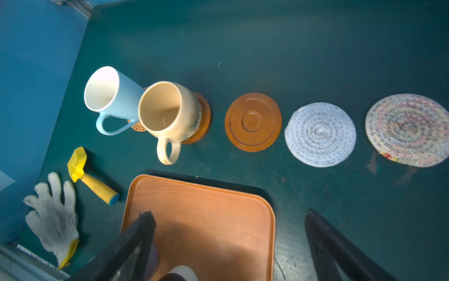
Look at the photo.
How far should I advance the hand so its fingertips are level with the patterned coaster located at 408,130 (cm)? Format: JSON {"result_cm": 15.0}
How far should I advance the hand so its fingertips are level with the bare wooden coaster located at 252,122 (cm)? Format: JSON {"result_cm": 21.8}
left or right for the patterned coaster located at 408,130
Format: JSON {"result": "right"}
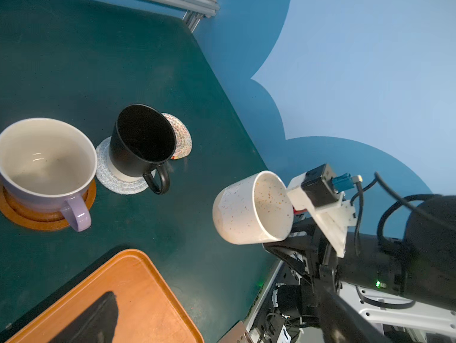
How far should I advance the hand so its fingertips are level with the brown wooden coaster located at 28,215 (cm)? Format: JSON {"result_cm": 14.8}
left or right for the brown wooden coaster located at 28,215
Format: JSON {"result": "left"}
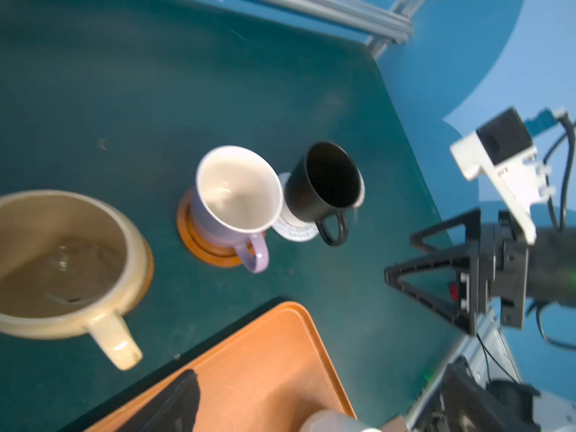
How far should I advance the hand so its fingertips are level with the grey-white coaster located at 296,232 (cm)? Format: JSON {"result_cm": 27.2}
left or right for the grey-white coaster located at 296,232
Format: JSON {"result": "left"}
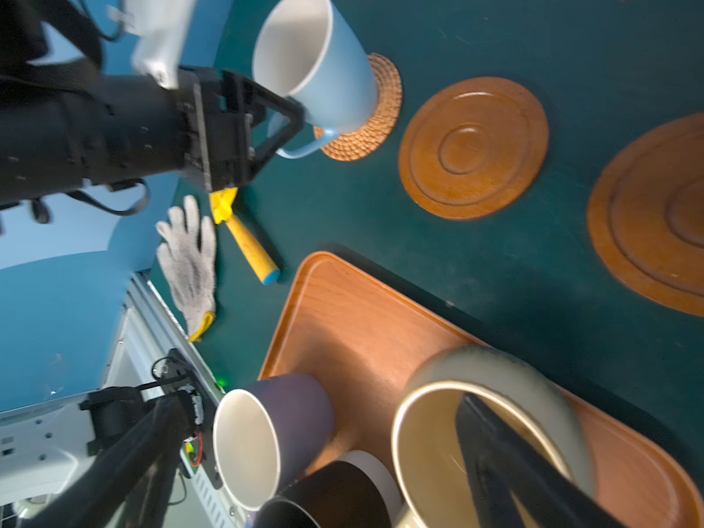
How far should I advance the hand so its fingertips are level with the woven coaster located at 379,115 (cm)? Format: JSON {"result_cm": 26.1}
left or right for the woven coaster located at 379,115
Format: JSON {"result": "right"}
